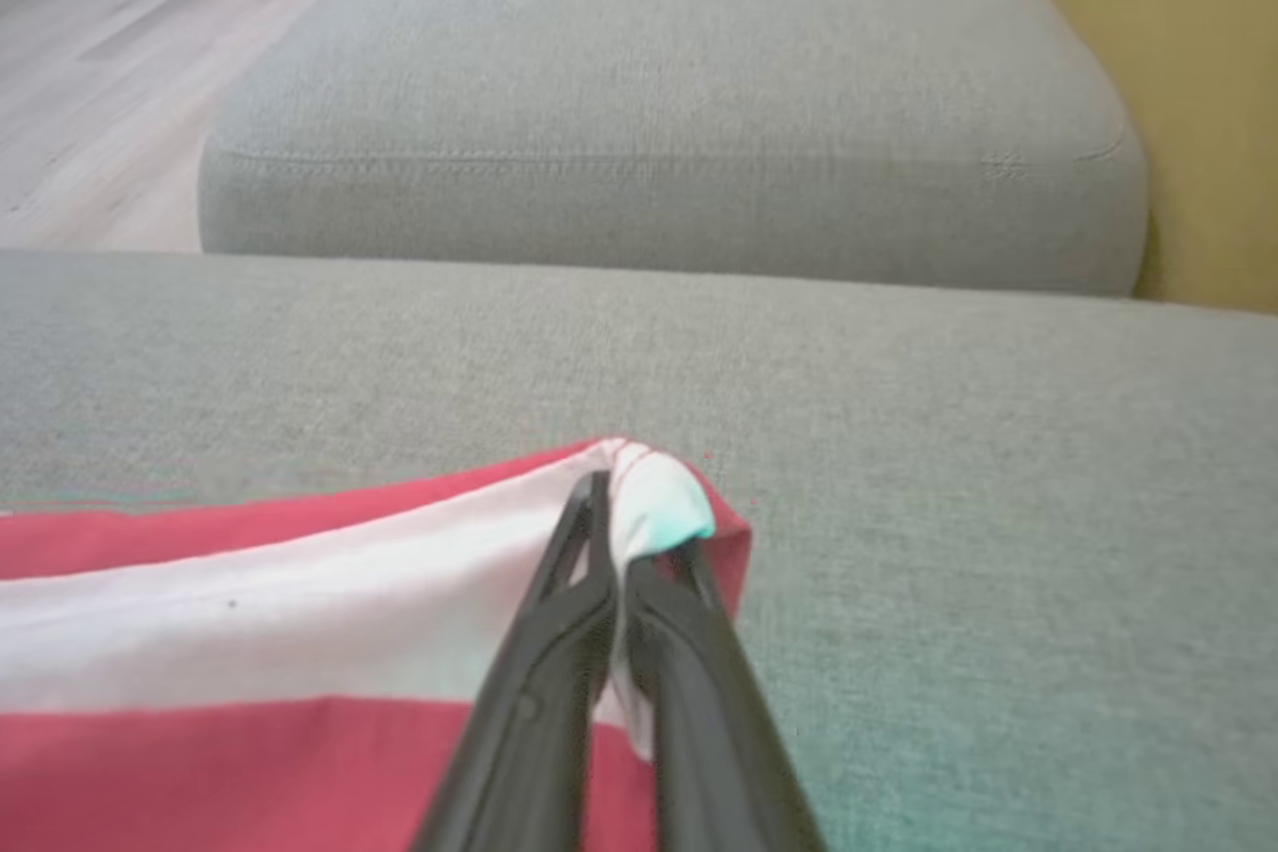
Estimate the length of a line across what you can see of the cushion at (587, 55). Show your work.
True size ≈ 49.4 cm
Edge pixels: (279, 41), (1105, 81)
Size in the image = sqrt((1105 - 279)^2 + (81 - 41)^2) = 827 px
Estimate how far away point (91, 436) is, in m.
0.187
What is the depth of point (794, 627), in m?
0.144
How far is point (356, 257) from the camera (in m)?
0.403
